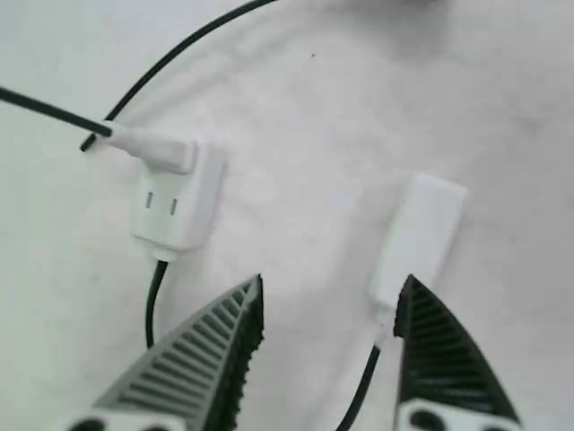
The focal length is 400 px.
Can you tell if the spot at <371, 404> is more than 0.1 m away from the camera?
Yes
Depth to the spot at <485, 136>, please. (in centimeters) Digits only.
16.0
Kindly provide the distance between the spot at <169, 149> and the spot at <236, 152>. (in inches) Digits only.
1.4
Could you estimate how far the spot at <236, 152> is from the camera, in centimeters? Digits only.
18.5
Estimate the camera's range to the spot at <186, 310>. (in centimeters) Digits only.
19.4
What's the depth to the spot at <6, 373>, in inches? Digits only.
8.7
